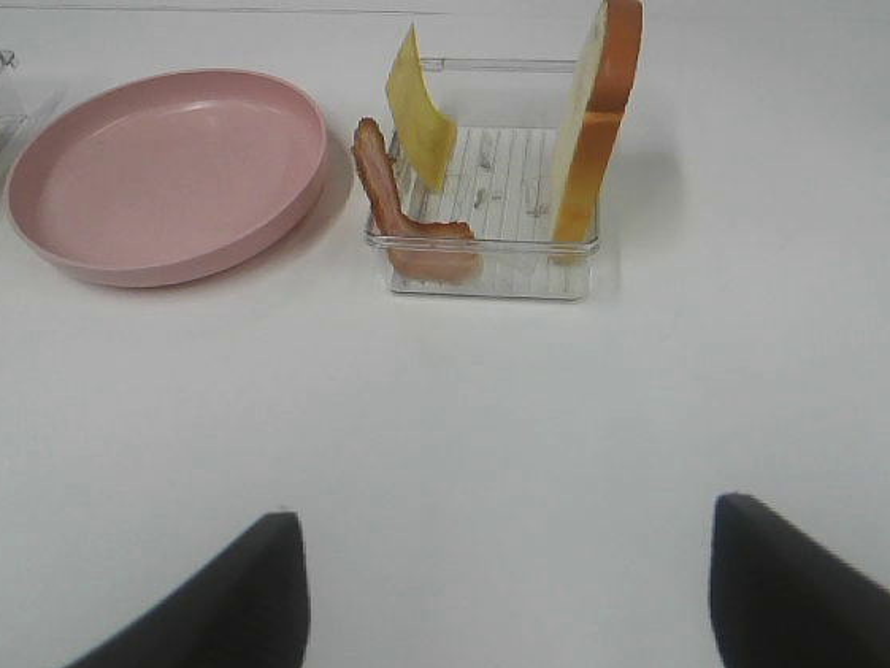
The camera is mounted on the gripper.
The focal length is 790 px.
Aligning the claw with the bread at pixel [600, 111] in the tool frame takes 2.4 in to the right and 1.6 in up.
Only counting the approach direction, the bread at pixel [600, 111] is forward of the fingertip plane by 12.8 in.
